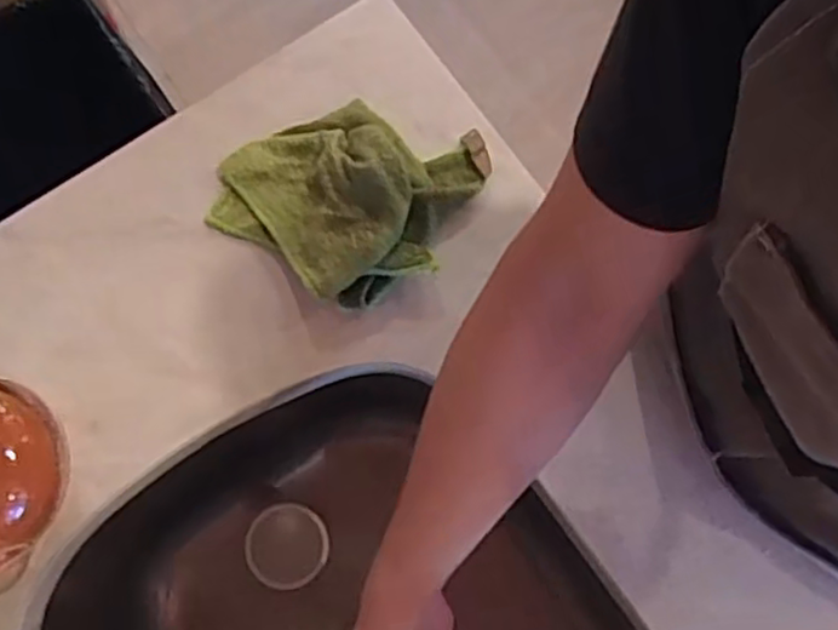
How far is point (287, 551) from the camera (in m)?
0.714
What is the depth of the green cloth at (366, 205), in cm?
57.2
